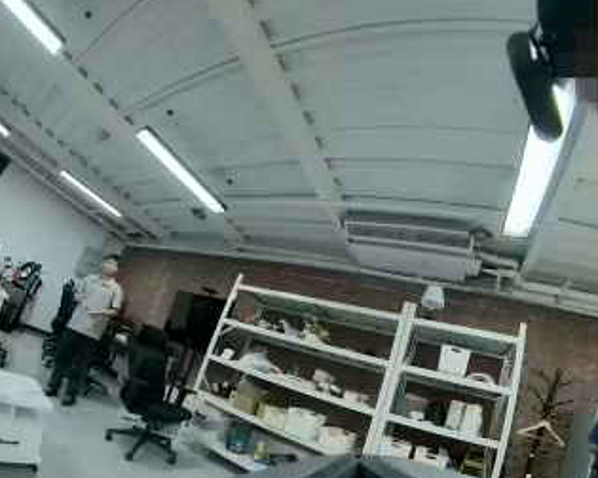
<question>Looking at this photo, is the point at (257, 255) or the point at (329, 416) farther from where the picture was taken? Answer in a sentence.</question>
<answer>Comparing how far the point at (257, 255) and the point at (329, 416) are from the camera, the farther is the point at (257, 255).</answer>
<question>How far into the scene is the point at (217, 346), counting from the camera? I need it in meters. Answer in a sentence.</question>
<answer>From the lens, the point at (217, 346) is about 3.09 m away.</answer>
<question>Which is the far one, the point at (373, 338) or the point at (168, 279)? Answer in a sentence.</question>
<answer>Of the point at (373, 338) and the point at (168, 279), the one sitting further away is the point at (168, 279).</answer>
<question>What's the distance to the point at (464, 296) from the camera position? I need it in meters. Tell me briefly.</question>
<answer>The point at (464, 296) is at a depth of 2.76 m.</answer>
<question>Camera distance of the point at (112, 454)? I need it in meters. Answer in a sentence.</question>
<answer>In this image, the depth of the point at (112, 454) is roughly 1.68 m.</answer>
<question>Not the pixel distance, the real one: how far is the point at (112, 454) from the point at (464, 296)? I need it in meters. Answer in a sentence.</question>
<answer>The direct distance between the point at (112, 454) and the point at (464, 296) works out to 3.66 m.</answer>
